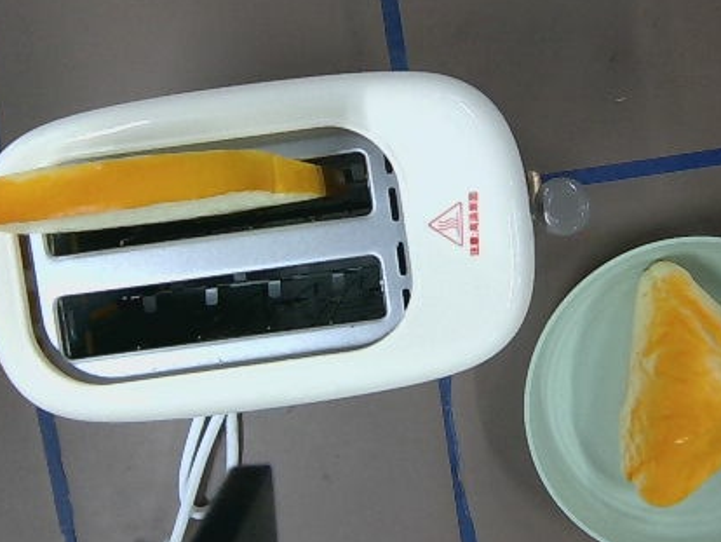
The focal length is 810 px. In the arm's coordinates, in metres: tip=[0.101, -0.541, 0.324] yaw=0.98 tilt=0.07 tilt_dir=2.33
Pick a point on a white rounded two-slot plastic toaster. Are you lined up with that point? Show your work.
White rounded two-slot plastic toaster: pixel (471, 307)
Going straight down, the gripper lands at: (480, 315)
Error right in the image ≈ -0.004 m
Error up in the image ≈ 0.004 m
Image right, in the arm's axes = (cos(yaw), sin(yaw)) = (cos(0.98), sin(0.98)) = (0.557, 0.830)
Image up, in the arm's axes = (-sin(yaw), cos(yaw)) = (-0.830, 0.557)
Move = error right * image right + error up * image up = -0.004 * (0.557, 0.830) + 0.004 * (-0.830, 0.557) = (-0.006, -0.001) m
New position = tip + move = (0.101, -0.541) + (-0.006, -0.001) = (0.095, -0.542) m
Distance to move = sqrt((-0.006)^2 + (-0.001)^2) = 0.006 m
Lined up (within 0.02 m)? 0.006 < 0.02, so yes
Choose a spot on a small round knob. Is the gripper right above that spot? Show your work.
Small round knob: pixel (561, 206)
Going straight down, the gripper lands at: (480, 315)
Error right in the image ≈ 0.036 m
Error up in the image ≈ 0.041 m
Image right, in the arm's axes = (cos(yaw), sin(yaw)) = (cos(0.98), sin(0.98)) = (0.557, 0.830)
Image up, in the arm's axes = (-sin(yaw), cos(yaw)) = (-0.830, 0.557)
Move = error right * image right + error up * image up = 0.036 * (0.557, 0.830) + 0.041 * (-0.830, 0.557) = (-0.014, 0.053) m
New position = tip + move = (0.101, -0.541) + (-0.014, 0.053) = (0.087, -0.488) m
Distance to move = sqrt((-0.014)^2 + 0.053^2) = 0.055 m
Lined up (within 0.02 m)? 0.055 >= 0.02, so no
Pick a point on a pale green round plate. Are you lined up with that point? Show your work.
Pale green round plate: pixel (572, 431)
Going straight down, the gripper lands at: (480, 315)
Error right in the image ≈ 0.060 m
Error up in the image ≈ -0.106 m
Image right, in the arm's axes = (cos(yaw), sin(yaw)) = (cos(0.98), sin(0.98)) = (0.557, 0.830)
Image up, in the arm's axes = (-sin(yaw), cos(yaw)) = (-0.830, 0.557)
Move = error right * image right + error up * image up = 0.060 * (0.557, 0.830) + (-0.106) * (-0.830, 0.557) = (0.121, -0.009) m
New position = tip + move = (0.101, -0.541) + (0.121, -0.009) = (0.222, -0.550) m
Distance to move = sqrt(0.121^2 + (-0.009)^2) = 0.121 m
Lined up (within 0.02 m)? 0.121 >= 0.02, so no
